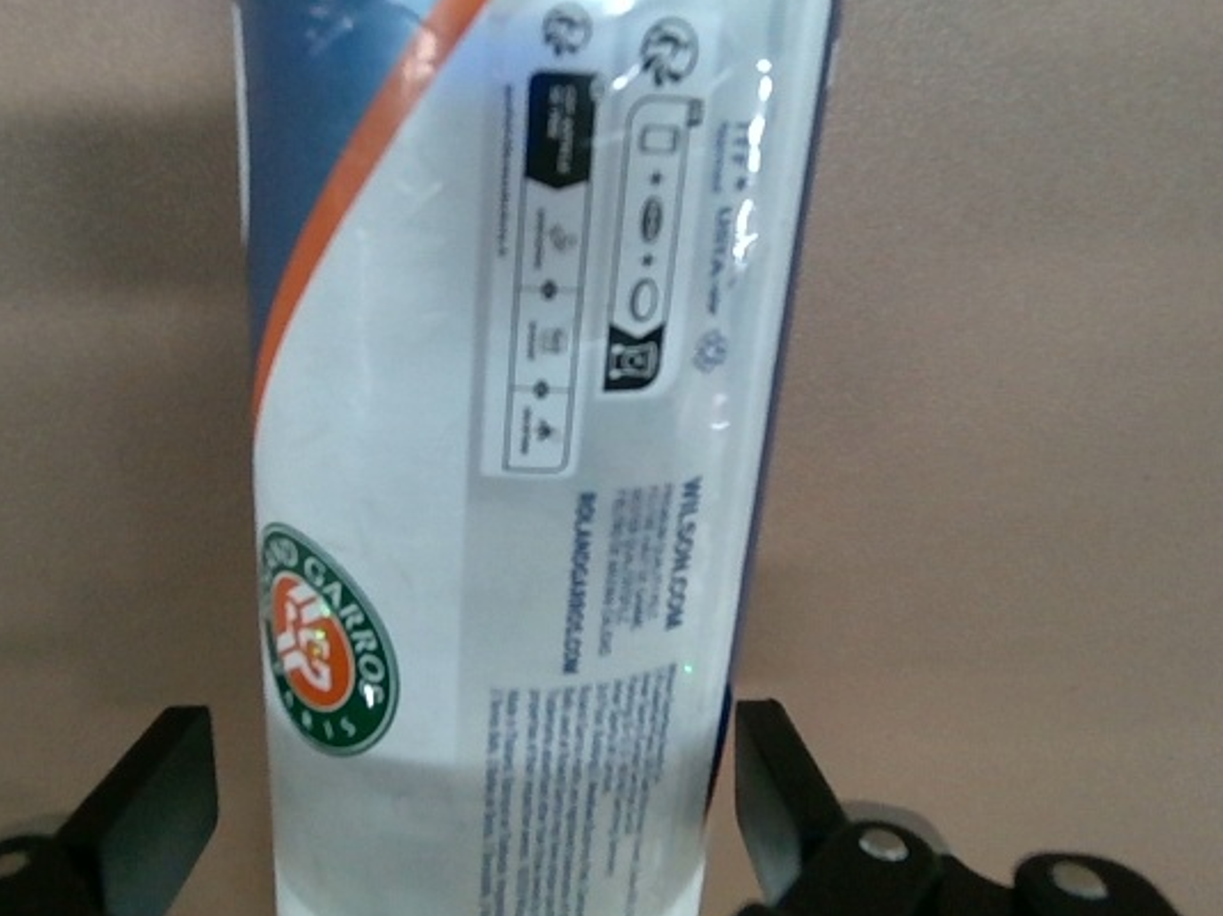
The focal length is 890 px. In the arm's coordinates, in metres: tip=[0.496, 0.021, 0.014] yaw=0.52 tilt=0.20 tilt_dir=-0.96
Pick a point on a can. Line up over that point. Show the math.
Can: at (537, 62)
Where the gripper would land: (478, 656)
Offset right in the picture ≈ 0.011 m
Offset up in the picture ≈ 0.112 m
Picture right, in the arm's axes = (cos(yaw), sin(yaw)) = (cos(0.52), sin(0.52)) = (0.868, 0.497)
Picture up, in the arm's axes = (-sin(yaw), cos(yaw)) = (-0.497, 0.868)
Move = offset right × picture right + offset up × picture up = 0.011 × (0.868, 0.497) + 0.112 × (-0.497, 0.868) = (-0.046, 0.103) m
New position = tip + move = (0.496, 0.021) + (-0.046, 0.103) = (0.450, 0.124) m
Length of the move = √((-0.046)² + 0.103²) = 0.113 m
Lined up before moving (within 0.02 m)? 0.113 ≥ 0.02, so no
